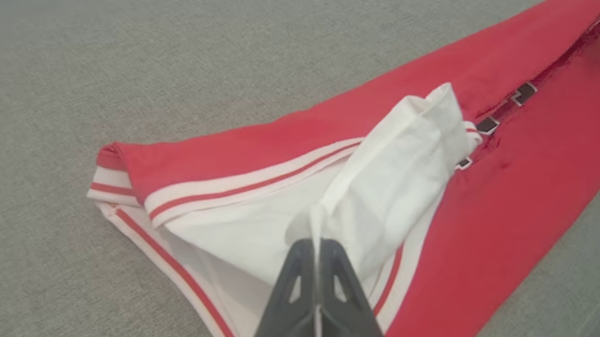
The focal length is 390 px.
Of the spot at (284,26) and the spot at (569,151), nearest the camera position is the spot at (569,151).
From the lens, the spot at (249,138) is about 21.3 cm away.
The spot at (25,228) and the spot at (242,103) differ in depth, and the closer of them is the spot at (25,228).
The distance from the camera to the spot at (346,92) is 26.5 cm.
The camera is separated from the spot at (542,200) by 22.2 cm.
